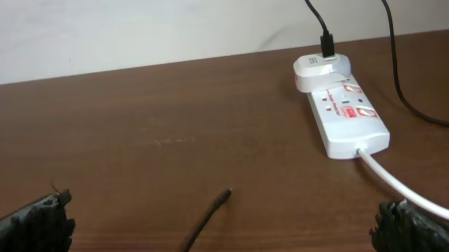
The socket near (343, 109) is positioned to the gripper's right.
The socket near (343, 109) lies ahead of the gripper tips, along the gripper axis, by 27.0 cm.
